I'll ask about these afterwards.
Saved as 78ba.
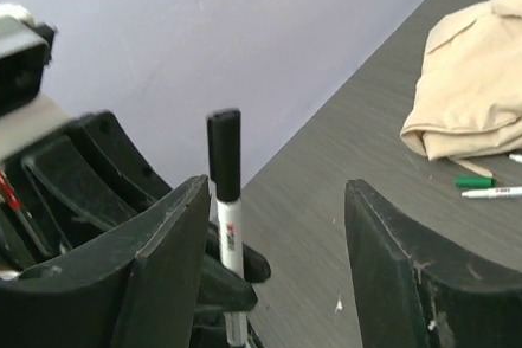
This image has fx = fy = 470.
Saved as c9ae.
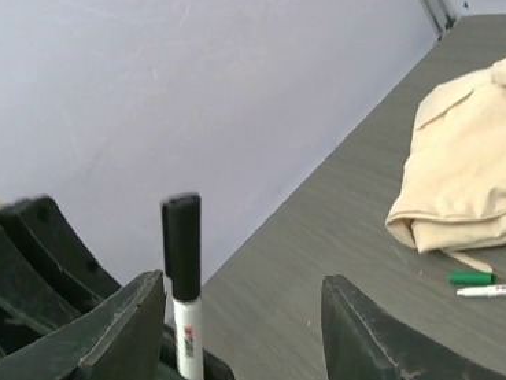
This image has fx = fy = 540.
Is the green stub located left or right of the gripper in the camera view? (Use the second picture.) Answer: right
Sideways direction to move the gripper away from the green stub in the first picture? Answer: left
